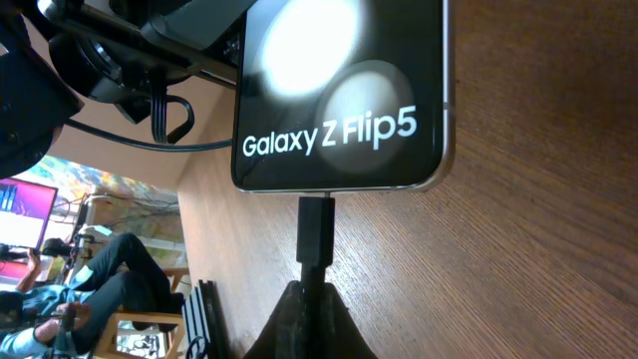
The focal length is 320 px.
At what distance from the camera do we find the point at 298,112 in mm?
95

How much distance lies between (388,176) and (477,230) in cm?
15.6

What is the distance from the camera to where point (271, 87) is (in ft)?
0.34

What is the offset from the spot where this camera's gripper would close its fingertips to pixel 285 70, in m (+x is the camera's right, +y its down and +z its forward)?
(-0.009, -0.068, 0.005)

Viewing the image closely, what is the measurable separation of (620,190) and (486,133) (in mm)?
77

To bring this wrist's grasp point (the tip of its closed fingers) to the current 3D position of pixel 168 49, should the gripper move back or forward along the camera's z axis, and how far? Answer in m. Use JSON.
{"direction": "forward", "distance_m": 0.031}

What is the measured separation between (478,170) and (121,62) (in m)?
0.21

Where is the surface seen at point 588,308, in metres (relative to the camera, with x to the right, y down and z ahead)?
(0.131, 0.063, 0.154)

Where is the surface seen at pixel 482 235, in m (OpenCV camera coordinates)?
(0.103, 0.036, 0.200)

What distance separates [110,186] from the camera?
2.00 meters

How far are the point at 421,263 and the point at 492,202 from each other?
0.06 meters

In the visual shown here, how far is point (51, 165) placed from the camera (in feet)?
6.08

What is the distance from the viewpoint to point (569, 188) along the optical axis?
0.567 ft

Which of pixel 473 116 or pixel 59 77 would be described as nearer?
pixel 59 77

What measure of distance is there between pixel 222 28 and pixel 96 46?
74 millimetres

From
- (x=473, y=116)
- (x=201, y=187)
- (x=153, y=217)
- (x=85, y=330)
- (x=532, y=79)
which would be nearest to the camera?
(x=532, y=79)

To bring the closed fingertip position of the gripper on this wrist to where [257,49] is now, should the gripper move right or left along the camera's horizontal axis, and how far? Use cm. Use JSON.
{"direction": "left", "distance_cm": 1.9}

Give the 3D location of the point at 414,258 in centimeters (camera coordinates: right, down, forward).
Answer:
(7.0, 5.7, 23.1)

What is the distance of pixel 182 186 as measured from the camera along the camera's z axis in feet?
2.22

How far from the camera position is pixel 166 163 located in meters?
0.67

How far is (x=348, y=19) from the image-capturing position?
0.287 feet

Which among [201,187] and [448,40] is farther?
[201,187]

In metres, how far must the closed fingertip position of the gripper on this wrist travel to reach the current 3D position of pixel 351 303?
0.18

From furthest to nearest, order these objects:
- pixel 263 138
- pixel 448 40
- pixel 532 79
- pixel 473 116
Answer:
1. pixel 473 116
2. pixel 532 79
3. pixel 263 138
4. pixel 448 40

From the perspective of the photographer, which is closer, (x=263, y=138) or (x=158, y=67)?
(x=263, y=138)

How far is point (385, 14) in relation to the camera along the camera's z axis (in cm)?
8.2

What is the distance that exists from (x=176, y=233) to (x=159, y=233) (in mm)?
107
